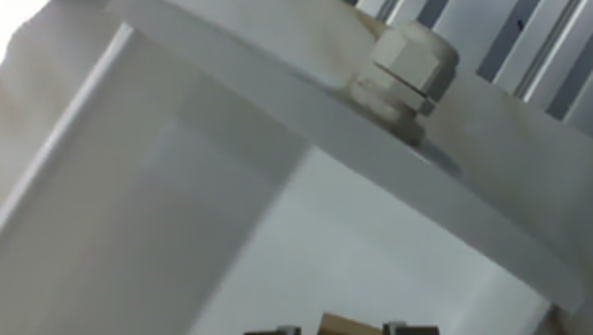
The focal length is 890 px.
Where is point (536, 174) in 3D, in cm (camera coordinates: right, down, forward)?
(12.0, 0.4, 43.8)

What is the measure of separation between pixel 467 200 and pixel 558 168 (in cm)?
19.2

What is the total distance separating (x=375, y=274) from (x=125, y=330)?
0.334 feet

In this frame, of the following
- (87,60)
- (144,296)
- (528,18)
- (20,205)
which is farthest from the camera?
(87,60)

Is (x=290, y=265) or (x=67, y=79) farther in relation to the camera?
(x=67, y=79)

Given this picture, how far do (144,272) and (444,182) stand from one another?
0.486ft

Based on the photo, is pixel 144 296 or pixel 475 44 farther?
pixel 475 44

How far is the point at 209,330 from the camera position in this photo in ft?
1.18

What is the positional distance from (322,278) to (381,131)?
10.3cm

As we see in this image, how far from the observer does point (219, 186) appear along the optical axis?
0.35 meters

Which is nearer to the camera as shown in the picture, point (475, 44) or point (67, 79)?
point (475, 44)

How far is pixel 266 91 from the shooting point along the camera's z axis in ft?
0.88

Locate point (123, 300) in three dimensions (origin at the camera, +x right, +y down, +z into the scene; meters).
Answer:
(-0.068, 0.052, 0.363)

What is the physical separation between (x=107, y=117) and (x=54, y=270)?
8.6 centimetres

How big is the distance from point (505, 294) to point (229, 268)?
11.3cm

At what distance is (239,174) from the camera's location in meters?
0.35

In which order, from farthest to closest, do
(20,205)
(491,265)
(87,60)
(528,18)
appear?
(87,60), (528,18), (491,265), (20,205)

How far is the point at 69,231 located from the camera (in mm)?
339

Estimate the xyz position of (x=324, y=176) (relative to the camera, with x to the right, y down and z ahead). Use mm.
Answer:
(11, 3, 347)

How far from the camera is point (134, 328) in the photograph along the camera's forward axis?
0.36m

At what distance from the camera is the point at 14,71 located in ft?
1.56

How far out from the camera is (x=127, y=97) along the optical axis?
298mm

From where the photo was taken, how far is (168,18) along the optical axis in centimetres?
27.0
